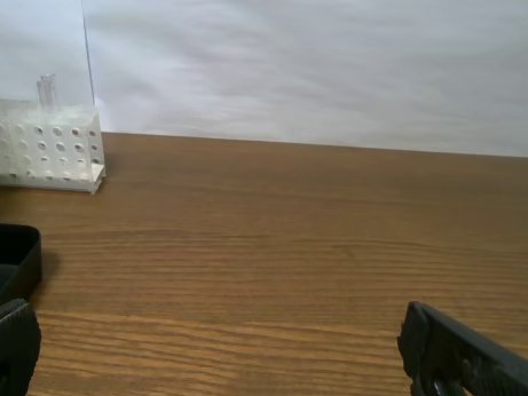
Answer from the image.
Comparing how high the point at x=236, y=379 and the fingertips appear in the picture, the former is lower.
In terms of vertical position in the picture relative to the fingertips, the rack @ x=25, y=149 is further up.
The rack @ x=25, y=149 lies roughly 424 millimeters from the fingertips.
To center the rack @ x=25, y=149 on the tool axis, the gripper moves 234 millimeters left and 73 millimeters down.
